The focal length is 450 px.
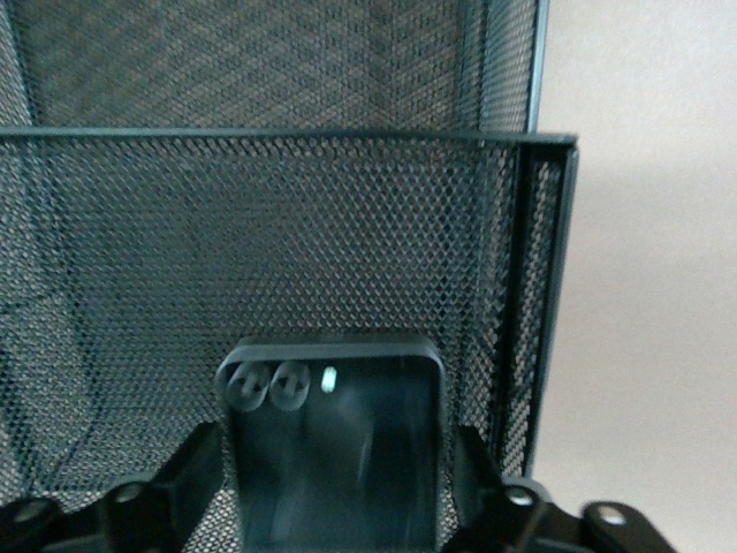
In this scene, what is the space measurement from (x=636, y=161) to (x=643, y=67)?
5.2 cm

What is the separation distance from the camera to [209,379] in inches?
11.59

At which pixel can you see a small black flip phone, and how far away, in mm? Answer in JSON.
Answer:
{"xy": [335, 451], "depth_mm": 141}

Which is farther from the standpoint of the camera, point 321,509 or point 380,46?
point 380,46

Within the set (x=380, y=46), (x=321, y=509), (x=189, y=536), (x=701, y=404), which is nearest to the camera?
(x=189, y=536)

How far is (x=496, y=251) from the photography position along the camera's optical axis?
0.231 metres

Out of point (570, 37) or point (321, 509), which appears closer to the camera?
point (321, 509)

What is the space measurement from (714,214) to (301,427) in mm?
286

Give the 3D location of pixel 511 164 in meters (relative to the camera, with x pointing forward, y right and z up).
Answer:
(0.171, 0.054, 0.044)

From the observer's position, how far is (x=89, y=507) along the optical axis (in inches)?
4.51

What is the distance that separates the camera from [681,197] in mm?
272

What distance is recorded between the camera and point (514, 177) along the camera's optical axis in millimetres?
167

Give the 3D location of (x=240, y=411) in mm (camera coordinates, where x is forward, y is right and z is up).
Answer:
(139, -41, -42)

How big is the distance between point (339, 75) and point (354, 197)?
68 mm

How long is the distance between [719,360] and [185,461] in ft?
1.135

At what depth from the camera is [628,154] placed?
0.866 ft

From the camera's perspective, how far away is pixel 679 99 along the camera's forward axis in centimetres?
25.5

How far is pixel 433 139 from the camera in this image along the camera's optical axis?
0.196 m
